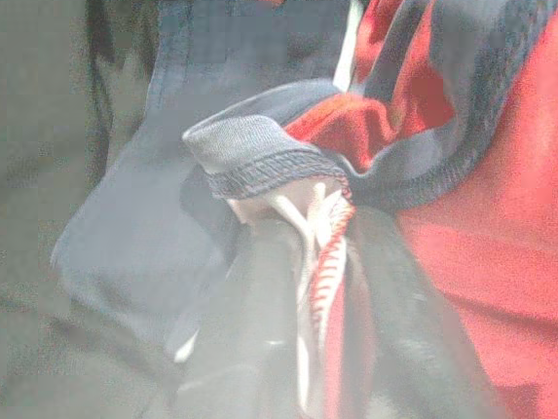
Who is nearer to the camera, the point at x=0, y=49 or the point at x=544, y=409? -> The point at x=544, y=409
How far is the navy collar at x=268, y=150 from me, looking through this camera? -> 8.3 cm
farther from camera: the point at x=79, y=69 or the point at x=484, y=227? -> The point at x=79, y=69
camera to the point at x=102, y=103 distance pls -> 14.1 cm
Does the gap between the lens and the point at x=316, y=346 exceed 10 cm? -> Nope
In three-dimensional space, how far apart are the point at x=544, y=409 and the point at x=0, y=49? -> 17.7 cm
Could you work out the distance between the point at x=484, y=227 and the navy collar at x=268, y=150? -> 4.5 cm
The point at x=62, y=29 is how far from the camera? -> 13.2 cm
